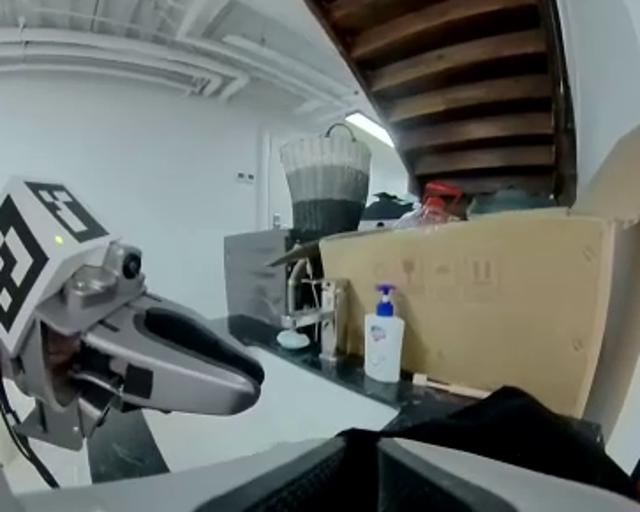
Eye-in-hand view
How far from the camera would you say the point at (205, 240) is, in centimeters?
245.5 centimeters

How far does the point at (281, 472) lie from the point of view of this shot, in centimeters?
6.6 centimeters

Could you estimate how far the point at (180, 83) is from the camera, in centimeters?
212.6 centimeters

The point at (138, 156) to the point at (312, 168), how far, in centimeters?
180.1 centimeters

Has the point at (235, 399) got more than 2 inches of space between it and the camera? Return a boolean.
true

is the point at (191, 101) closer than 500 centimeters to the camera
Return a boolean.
true

